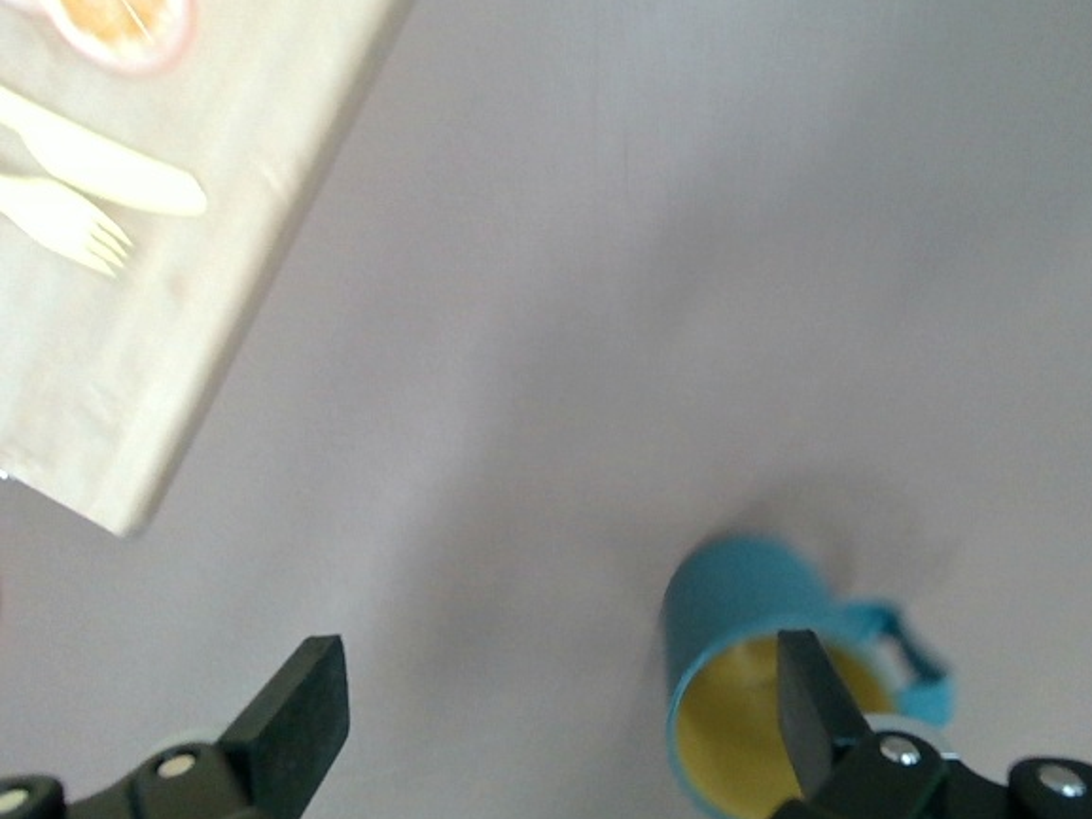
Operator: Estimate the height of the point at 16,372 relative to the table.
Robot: 0.019 metres
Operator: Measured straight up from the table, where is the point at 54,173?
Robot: 0.024 metres
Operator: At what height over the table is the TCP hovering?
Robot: 0.174 metres
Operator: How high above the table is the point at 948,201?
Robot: 0.000 metres
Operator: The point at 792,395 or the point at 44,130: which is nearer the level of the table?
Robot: the point at 792,395
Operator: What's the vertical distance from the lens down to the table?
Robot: 0.328 metres
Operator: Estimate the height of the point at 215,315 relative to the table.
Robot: 0.017 metres
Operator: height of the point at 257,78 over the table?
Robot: 0.018 metres
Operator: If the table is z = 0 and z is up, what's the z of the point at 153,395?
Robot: 0.017 metres
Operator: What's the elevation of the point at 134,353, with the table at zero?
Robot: 0.019 metres
